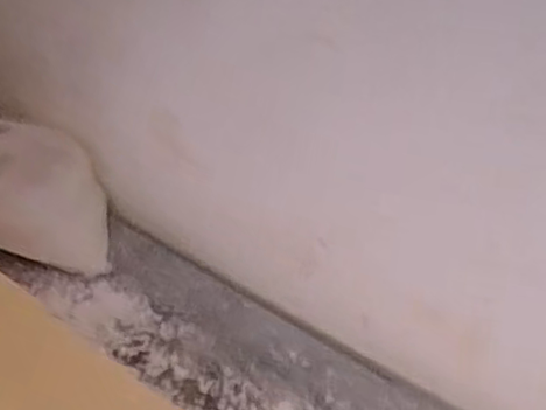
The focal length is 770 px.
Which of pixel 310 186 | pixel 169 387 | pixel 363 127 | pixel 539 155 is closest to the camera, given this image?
pixel 539 155

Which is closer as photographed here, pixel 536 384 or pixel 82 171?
pixel 536 384

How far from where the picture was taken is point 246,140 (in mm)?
518

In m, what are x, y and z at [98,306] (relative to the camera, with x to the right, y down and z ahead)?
(-0.137, 0.080, 0.609)

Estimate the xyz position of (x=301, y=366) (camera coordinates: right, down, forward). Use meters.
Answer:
(0.021, 0.120, 0.576)

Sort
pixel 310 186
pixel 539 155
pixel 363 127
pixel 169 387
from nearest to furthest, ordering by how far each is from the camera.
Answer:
pixel 539 155 → pixel 363 127 → pixel 310 186 → pixel 169 387

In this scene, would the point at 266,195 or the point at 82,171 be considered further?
the point at 82,171

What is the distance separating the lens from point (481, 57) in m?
0.350

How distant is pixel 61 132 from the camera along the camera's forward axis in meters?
0.621

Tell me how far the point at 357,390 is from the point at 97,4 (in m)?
0.322

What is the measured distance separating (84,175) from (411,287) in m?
0.272

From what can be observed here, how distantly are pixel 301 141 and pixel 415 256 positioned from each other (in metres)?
0.105

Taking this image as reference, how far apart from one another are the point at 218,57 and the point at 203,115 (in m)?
0.057

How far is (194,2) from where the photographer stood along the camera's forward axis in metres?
0.458

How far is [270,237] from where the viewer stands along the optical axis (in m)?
0.565

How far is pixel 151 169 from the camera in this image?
23.40 inches

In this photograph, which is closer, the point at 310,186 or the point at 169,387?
the point at 310,186

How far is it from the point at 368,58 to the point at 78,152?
0.300 metres

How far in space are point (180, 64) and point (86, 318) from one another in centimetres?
22.1

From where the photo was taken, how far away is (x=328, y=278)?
55.6cm

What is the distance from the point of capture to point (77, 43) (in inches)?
21.73

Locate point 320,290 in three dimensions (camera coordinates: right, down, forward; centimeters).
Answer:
(3.5, 6.3, 56.8)

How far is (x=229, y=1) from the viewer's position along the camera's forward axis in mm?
438
